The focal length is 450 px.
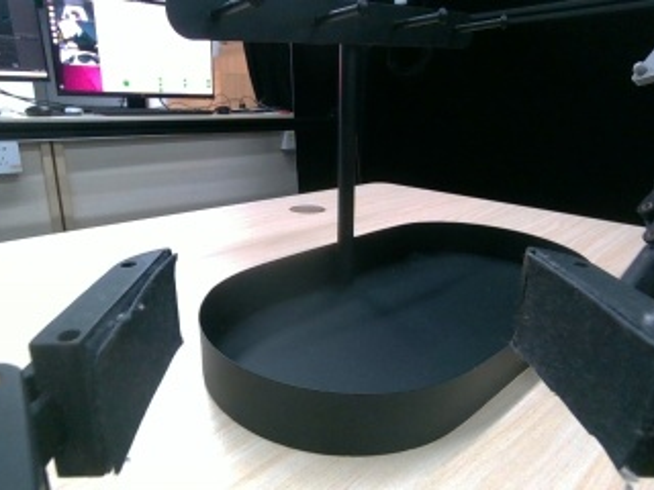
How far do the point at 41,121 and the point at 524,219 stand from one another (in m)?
1.225

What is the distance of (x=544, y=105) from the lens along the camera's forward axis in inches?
37.18

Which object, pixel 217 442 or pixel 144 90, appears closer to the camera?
pixel 217 442

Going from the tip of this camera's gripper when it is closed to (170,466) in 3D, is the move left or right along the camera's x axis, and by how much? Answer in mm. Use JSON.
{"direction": "left", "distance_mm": 65}

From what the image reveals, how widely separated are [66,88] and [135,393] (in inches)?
71.56

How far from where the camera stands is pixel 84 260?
402mm

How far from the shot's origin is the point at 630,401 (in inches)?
2.72

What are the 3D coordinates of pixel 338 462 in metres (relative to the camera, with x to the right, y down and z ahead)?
(0.004, 0.087, 0.177)

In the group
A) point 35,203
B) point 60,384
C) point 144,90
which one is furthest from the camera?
point 144,90

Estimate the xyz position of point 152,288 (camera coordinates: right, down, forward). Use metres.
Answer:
(-0.033, 0.008, 0.081)

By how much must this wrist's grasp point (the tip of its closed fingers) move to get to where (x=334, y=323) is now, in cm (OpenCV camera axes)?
(0.1, 4.2, 16.8)

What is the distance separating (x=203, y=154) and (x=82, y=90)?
0.514m

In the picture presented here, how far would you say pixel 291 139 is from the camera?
1759mm

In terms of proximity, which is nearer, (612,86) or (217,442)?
(217,442)

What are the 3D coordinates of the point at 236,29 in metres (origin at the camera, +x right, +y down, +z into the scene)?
(-0.052, -0.123, 0.250)

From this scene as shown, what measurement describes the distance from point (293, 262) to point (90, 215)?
1.313 metres

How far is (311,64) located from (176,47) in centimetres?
61.7

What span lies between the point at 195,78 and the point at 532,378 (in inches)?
72.73

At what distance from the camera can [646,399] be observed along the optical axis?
66 mm

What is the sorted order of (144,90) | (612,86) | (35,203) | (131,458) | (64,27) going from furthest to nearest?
(144,90) → (64,27) → (35,203) → (612,86) → (131,458)

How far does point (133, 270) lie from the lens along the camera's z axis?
0.269 feet

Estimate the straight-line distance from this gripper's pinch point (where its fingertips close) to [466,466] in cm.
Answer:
11.3

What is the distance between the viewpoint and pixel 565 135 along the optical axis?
0.919 m

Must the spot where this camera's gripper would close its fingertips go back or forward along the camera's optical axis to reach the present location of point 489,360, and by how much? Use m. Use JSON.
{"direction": "forward", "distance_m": 0.084}

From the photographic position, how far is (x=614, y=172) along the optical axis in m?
0.856

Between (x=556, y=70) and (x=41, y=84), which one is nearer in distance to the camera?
(x=556, y=70)

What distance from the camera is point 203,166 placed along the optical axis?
5.148 ft
